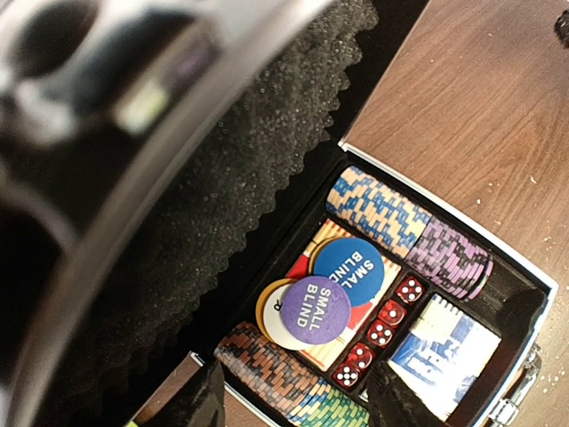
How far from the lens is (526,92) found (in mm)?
233

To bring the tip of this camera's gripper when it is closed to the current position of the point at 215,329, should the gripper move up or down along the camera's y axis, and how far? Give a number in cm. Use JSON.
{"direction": "down", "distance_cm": 2.5}

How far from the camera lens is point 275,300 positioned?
205 millimetres

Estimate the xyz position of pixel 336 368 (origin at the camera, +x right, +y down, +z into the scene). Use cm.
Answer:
(3.2, 10.5, 19.7)

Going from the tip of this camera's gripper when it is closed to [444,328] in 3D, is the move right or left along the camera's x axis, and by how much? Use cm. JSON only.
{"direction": "right", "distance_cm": 10.5}

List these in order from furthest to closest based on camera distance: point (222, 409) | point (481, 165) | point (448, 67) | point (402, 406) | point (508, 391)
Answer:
point (448, 67)
point (481, 165)
point (508, 391)
point (222, 409)
point (402, 406)

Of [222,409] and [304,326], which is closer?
[222,409]

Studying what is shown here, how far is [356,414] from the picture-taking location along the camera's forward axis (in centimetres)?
17.1

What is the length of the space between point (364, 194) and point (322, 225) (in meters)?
0.042

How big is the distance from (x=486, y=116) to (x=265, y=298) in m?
0.263

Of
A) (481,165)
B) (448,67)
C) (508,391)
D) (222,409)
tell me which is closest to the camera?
(222,409)

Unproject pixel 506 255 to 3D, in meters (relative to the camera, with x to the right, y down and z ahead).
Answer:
(0.156, 0.024, 0.179)

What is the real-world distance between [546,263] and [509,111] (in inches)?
6.02

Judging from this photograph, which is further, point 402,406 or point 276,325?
point 276,325

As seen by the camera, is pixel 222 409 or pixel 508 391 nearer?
pixel 222 409

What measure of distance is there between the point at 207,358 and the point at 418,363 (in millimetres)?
153

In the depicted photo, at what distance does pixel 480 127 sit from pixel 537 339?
0.198 metres

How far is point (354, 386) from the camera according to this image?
19.0 centimetres

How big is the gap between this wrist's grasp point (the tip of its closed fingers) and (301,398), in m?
0.104

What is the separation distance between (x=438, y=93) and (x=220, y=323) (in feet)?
0.937

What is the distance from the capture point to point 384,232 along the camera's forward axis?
0.196 m

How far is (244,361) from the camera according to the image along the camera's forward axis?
191 millimetres

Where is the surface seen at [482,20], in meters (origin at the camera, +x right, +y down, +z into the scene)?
(0.241, -0.255, 0.267)

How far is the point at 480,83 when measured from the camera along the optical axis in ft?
0.813

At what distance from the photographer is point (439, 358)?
176 millimetres

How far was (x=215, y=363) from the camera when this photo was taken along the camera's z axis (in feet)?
0.290

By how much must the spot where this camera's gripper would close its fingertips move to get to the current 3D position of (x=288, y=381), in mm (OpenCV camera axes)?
(-4, 54, 89)
